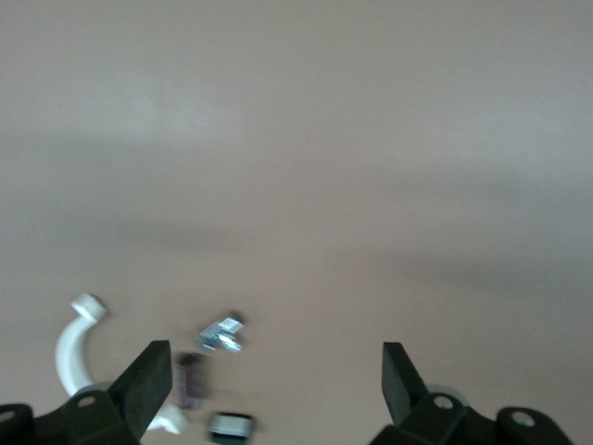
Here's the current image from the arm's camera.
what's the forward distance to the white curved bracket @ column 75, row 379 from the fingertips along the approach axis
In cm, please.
Around 27.0 centimetres.
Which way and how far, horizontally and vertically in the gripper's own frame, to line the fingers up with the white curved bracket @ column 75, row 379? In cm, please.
Left: 27.2 centimetres, then down: 15.5 centimetres.
